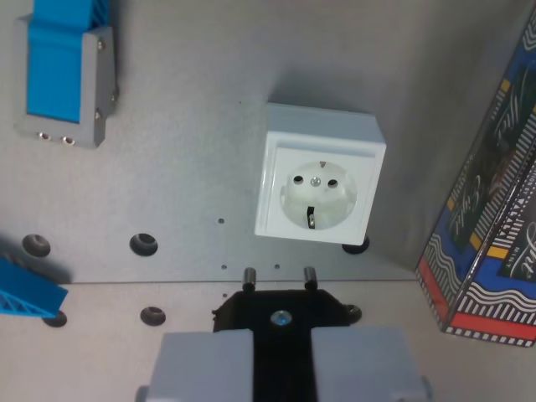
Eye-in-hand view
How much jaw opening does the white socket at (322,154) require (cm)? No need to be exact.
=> 6 cm
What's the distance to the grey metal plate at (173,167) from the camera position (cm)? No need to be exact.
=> 31 cm
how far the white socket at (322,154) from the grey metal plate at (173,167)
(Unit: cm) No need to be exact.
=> 10 cm
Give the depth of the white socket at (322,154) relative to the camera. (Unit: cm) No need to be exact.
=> 25 cm
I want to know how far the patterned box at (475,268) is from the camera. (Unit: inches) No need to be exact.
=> 11 in
